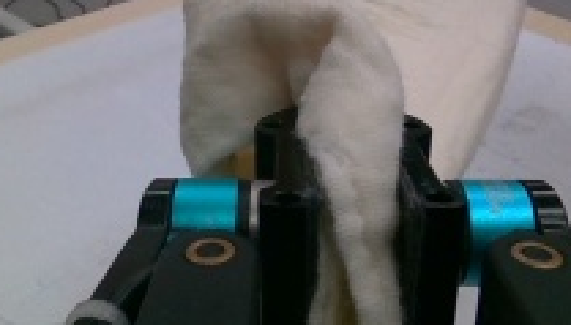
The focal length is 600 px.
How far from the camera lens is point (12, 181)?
0.322 metres

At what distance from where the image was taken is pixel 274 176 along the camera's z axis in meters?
0.097

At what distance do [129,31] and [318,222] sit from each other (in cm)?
42.3

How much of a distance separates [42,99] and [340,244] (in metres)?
0.349

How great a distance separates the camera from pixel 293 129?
0.317ft

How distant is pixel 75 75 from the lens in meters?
0.414

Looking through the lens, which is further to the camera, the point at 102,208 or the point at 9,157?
the point at 9,157

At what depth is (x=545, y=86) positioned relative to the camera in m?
0.445

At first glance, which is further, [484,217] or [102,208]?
[102,208]

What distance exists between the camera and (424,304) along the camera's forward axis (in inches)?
3.31

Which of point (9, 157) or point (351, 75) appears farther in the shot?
point (9, 157)

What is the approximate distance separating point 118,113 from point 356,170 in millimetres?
316

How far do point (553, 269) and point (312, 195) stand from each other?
0.032m

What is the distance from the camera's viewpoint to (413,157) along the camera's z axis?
0.096 meters

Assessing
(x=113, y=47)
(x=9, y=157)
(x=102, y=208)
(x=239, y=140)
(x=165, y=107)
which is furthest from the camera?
(x=113, y=47)

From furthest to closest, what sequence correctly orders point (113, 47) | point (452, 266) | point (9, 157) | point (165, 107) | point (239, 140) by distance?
point (113, 47), point (165, 107), point (9, 157), point (239, 140), point (452, 266)

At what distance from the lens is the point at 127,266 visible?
77 mm

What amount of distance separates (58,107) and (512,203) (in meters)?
0.349

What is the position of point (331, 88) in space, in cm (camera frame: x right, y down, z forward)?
(0.7, -1.2, 9.3)

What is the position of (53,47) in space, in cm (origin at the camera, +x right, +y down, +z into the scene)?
(-17.6, -8.7, 44.2)

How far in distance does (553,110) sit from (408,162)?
369 mm

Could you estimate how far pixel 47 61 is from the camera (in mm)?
424

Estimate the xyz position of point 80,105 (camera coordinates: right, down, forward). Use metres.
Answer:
(-0.134, -0.038, 0.384)
